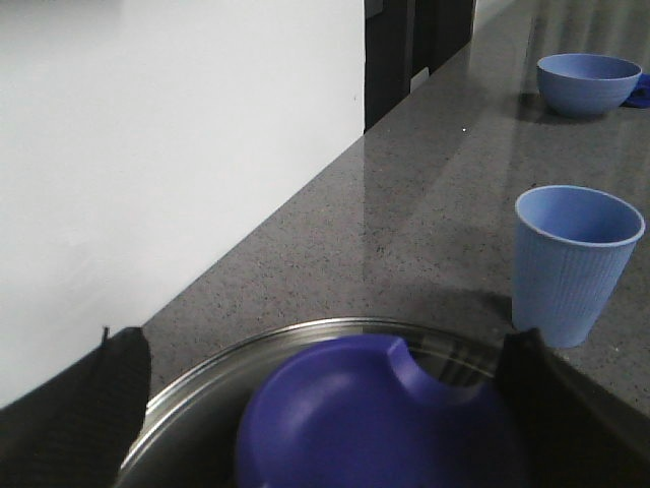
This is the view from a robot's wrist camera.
1. Out of the spot at (120, 233) and the blue bowl at (588, 82), which is closer in? Reply in plain English.
That would be the spot at (120, 233).
2. Is the light blue cup at (574, 259) less than 200 mm away from where the picture was taken? Yes or no?
no
3. Compare the depth of the spot at (281, 259) and the blue lid knob at (376, 417). Which is farther? Reply in plain English.
It's the spot at (281, 259).
4. Depth to the spot at (297, 261), please. Reply in plain English.
The spot at (297, 261) sits about 488 mm away.
5. Estimate how far from the lens the spot at (421, 296) is. Reply in plain English.
444 mm from the camera.
6. Compute the depth of the spot at (597, 194) in camera coordinates. Reply in plain English.
Close to 379 mm.
